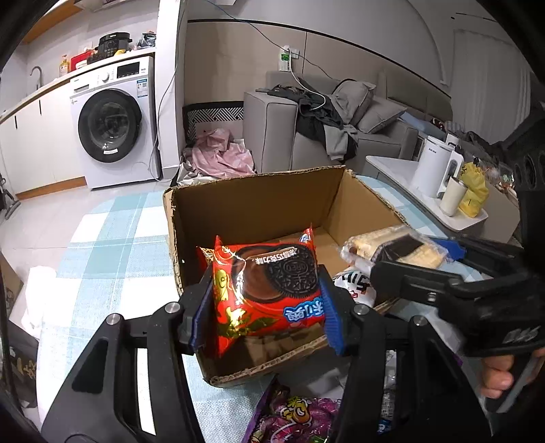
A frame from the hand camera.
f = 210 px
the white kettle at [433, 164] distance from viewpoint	728 mm
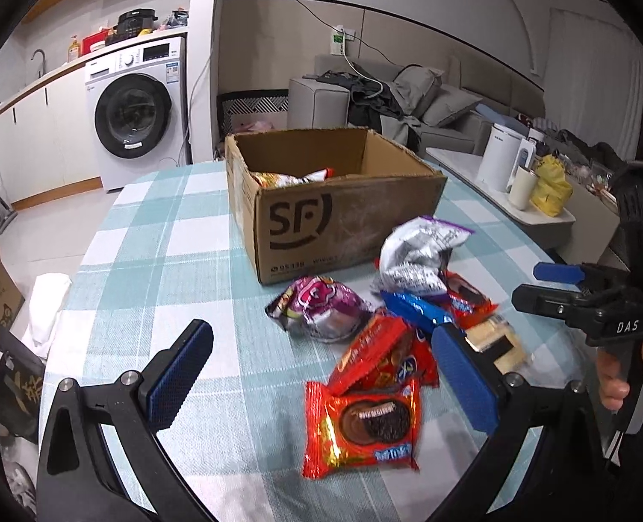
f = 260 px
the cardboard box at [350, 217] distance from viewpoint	278 mm
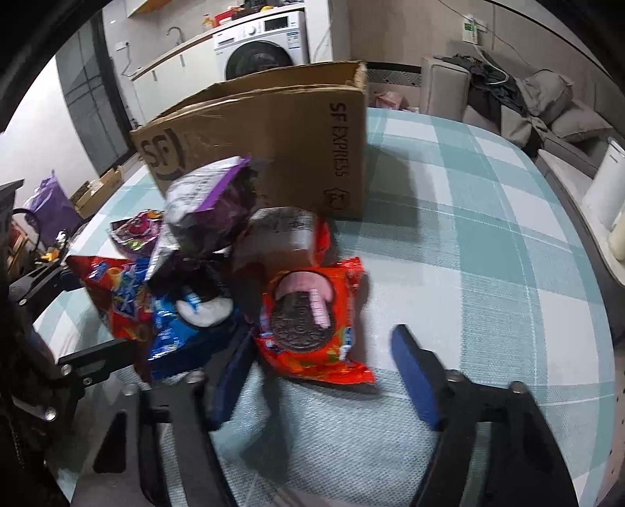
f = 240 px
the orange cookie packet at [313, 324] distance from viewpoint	114 mm
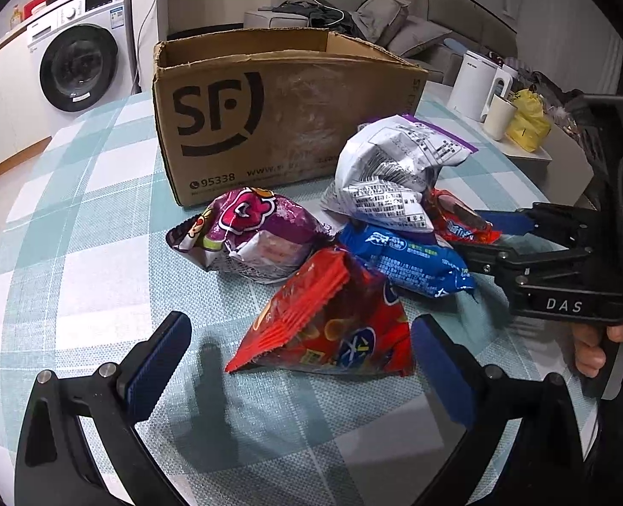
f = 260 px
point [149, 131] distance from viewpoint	287 mm
